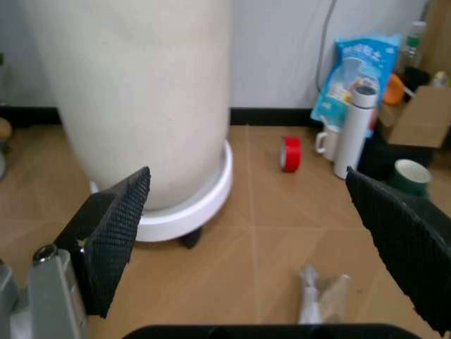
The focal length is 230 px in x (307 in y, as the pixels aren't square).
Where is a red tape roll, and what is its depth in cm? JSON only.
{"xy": [289, 153], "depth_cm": 73.2}
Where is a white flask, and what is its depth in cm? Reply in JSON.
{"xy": [356, 131], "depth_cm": 67.7}
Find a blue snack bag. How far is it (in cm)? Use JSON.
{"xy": [363, 67], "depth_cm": 74.8}
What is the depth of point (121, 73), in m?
0.36
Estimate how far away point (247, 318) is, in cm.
49.0
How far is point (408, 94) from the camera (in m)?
0.72
